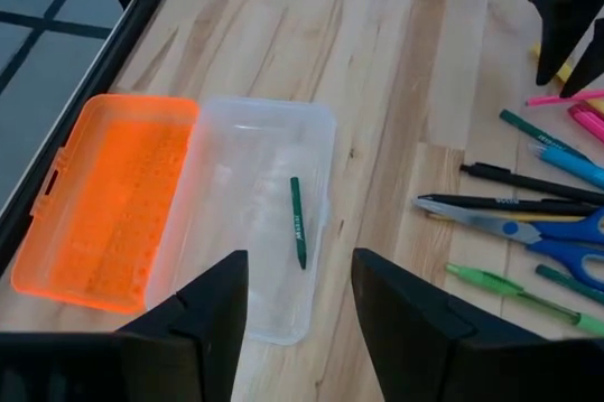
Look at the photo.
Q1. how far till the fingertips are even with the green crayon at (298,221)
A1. 0.208m

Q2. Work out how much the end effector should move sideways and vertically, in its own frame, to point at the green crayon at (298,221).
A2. 0.016m to the right; 0.071m down

